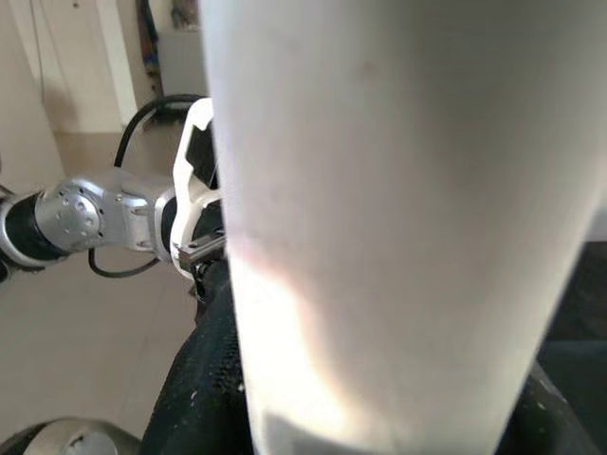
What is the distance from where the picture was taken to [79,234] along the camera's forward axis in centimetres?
29.2

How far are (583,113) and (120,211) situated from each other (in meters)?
0.278

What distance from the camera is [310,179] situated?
1.89 inches

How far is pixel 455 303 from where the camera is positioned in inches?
2.15

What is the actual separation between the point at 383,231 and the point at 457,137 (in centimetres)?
1.4

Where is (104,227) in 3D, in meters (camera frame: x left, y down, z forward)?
(0.147, 0.004, 0.283)

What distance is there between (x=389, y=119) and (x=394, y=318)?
28mm

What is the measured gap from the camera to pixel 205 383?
2.43 inches

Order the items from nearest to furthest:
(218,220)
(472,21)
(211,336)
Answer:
(472,21), (211,336), (218,220)

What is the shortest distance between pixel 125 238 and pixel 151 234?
0.022m

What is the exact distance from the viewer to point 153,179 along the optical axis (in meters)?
0.274

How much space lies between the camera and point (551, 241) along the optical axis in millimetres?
53

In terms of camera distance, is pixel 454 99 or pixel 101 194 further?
pixel 101 194

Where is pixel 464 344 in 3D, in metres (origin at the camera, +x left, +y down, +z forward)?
(-0.024, 0.019, 0.059)

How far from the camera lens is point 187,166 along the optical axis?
210 mm

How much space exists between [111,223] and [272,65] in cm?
27.1

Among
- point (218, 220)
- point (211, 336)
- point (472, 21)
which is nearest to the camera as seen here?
point (472, 21)

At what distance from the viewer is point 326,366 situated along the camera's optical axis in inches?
2.39

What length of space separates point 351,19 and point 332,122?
0.43 inches

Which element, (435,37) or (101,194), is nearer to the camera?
(435,37)

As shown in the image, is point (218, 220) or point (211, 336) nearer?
point (211, 336)

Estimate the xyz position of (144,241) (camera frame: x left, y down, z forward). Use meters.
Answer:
(0.115, 0.013, 0.278)

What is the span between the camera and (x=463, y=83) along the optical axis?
0.043 meters
